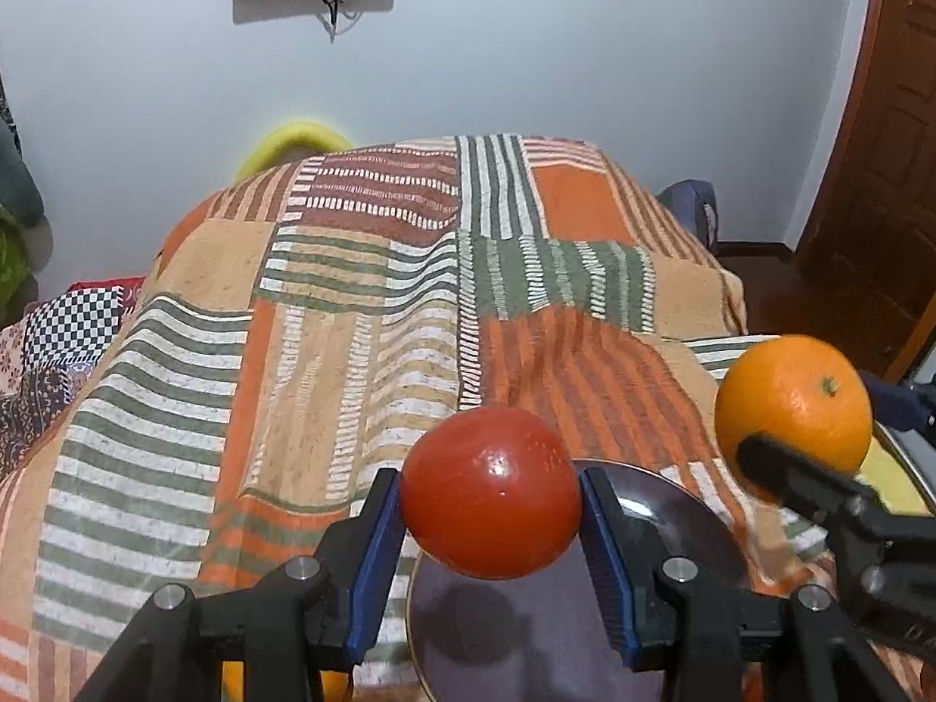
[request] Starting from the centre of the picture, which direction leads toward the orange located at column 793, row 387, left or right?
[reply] right
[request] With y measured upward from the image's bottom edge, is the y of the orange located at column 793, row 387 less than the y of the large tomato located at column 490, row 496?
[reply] no
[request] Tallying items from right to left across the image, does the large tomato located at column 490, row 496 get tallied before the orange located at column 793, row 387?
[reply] no
